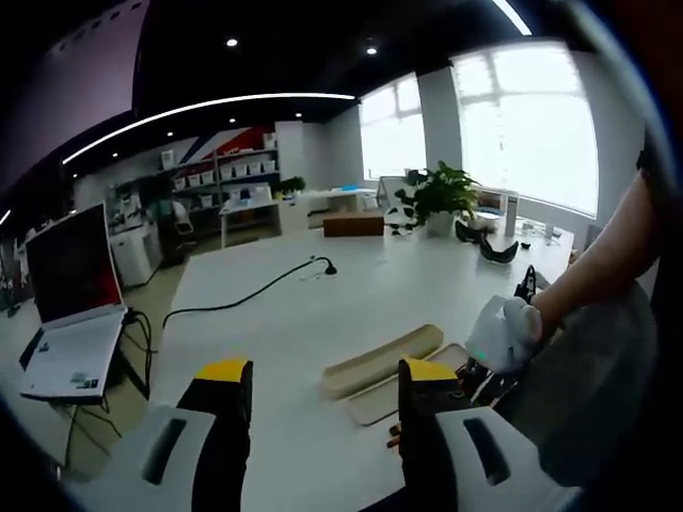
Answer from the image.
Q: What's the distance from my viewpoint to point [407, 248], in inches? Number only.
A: 35.9
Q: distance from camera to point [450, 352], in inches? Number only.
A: 14.2
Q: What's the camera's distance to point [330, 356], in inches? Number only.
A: 15.5
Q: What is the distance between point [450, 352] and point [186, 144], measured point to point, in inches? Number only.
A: 267.7
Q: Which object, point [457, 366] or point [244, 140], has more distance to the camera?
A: point [244, 140]
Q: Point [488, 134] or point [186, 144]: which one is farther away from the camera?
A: point [186, 144]
